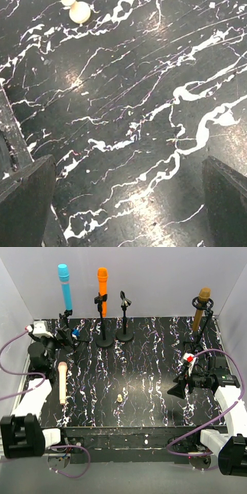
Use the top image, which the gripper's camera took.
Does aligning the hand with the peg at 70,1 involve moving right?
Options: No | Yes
No
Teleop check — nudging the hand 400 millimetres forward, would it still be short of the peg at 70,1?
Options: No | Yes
No
